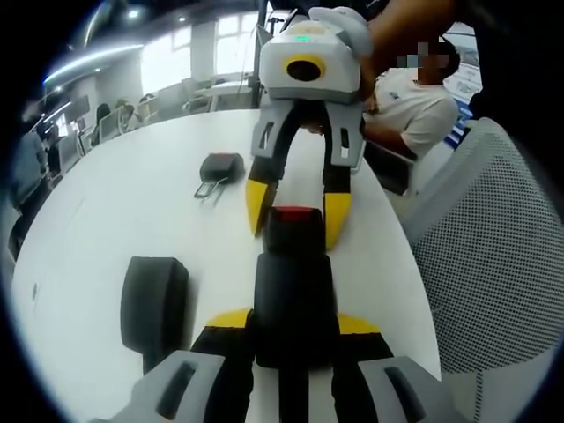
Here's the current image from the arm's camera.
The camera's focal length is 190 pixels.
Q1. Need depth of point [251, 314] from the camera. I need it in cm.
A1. About 10.1 cm.

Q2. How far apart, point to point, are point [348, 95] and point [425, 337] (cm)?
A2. About 21.1 cm.

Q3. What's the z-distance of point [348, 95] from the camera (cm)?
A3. About 12.1 cm.

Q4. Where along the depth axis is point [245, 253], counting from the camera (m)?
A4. About 0.156 m.

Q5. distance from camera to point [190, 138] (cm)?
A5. About 34.2 cm.

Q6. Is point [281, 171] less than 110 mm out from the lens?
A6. Nope.

